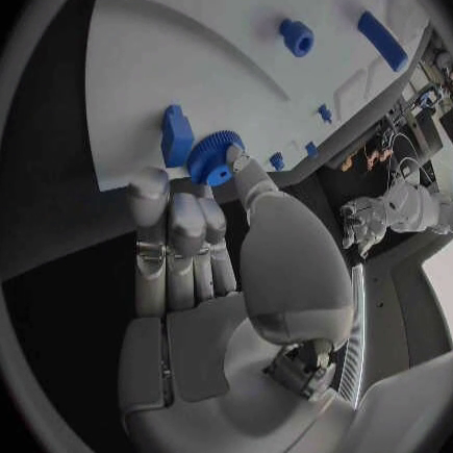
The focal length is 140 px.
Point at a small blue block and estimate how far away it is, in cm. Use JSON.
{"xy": [178, 134], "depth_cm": 6.5}
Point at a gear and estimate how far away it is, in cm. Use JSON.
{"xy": [212, 157], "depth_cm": 12.6}
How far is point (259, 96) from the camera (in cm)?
9.9
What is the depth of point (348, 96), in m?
0.134
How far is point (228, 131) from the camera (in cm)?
12.1
